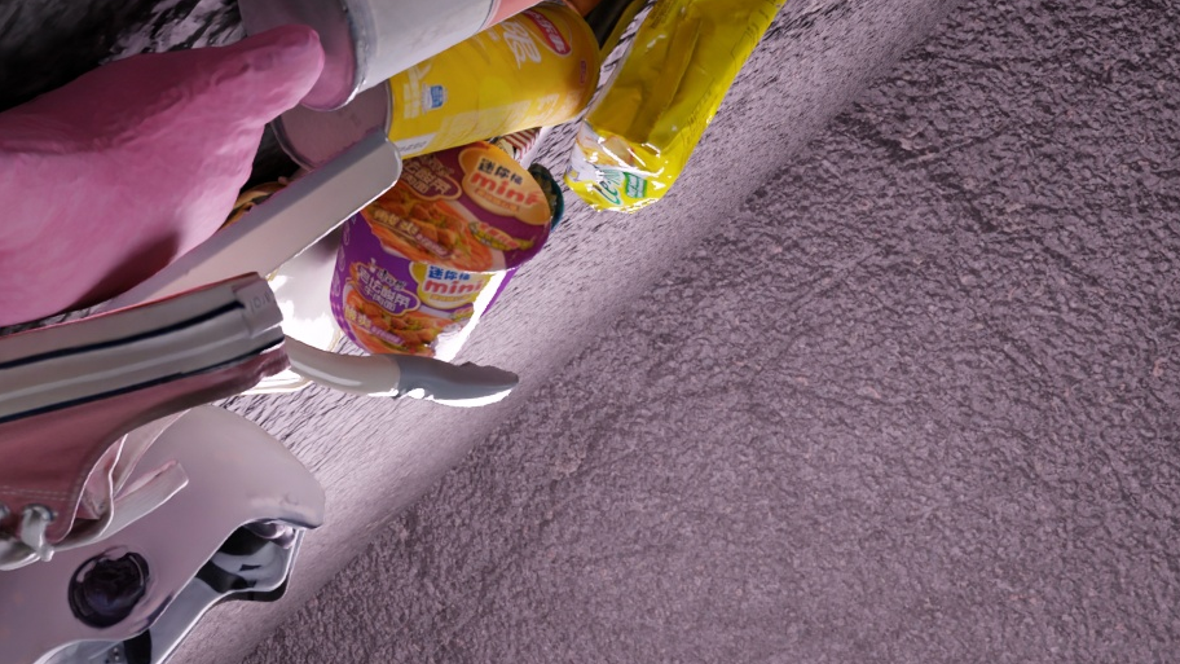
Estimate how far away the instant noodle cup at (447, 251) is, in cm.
64.4
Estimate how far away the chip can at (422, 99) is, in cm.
60.4
